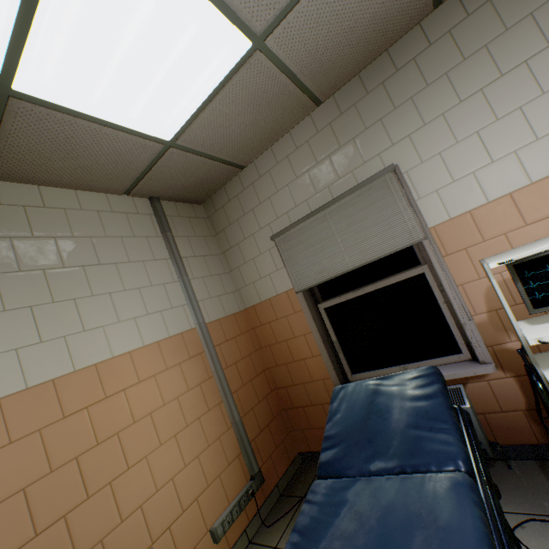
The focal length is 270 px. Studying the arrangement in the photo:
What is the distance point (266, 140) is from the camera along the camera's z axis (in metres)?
2.72

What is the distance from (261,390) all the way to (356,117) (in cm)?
290

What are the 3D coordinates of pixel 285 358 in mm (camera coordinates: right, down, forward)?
(122, 958, 3111)

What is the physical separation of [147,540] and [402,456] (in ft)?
5.79

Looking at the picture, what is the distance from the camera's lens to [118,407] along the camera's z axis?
77.5 inches

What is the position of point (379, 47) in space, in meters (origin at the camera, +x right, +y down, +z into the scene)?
(0.82, -1.77, 2.14)

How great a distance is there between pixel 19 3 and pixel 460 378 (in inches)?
134

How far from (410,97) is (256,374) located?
300 centimetres

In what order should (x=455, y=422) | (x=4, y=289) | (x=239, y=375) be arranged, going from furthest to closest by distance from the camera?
(x=239, y=375) → (x=4, y=289) → (x=455, y=422)

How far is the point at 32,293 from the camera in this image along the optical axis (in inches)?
72.3

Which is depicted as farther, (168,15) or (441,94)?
(441,94)

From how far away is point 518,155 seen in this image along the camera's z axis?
6.14 ft

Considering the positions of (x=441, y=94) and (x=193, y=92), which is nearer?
(x=193, y=92)

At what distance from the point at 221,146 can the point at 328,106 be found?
1.05 meters

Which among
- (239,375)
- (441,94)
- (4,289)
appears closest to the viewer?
(4,289)

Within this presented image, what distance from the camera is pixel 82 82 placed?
153 centimetres

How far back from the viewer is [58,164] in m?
2.00

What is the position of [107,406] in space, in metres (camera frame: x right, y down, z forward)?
(-1.17, 0.92, 1.92)

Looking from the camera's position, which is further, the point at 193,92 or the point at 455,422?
the point at 193,92

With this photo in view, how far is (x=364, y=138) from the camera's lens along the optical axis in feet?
7.82

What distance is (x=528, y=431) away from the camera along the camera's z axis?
202 centimetres

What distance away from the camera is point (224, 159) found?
9.00ft

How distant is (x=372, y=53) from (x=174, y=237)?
2.42 meters
